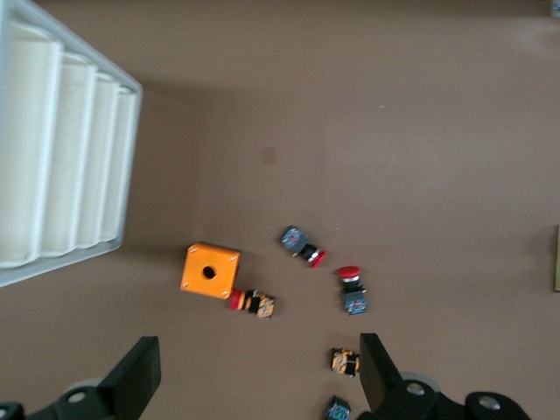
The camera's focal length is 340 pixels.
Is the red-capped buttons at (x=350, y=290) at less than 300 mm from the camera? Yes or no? no
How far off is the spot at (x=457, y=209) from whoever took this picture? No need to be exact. 597 mm
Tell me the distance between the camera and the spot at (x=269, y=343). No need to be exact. 612 mm
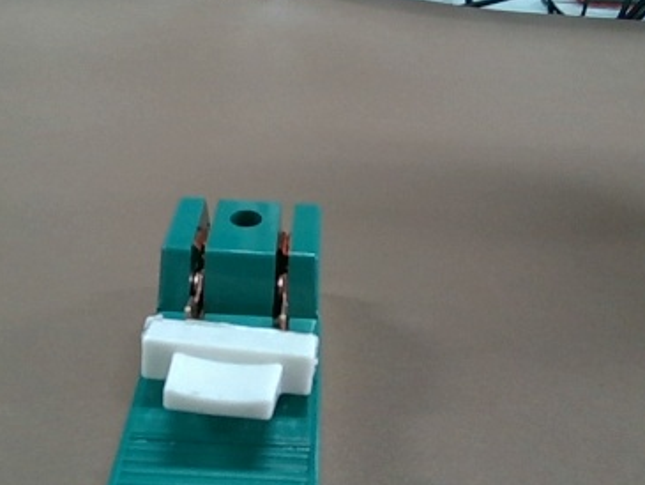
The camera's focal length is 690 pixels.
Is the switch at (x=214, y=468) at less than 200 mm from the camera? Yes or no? yes
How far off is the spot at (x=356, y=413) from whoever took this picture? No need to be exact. 189 mm
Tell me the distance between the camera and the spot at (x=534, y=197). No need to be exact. 302 mm
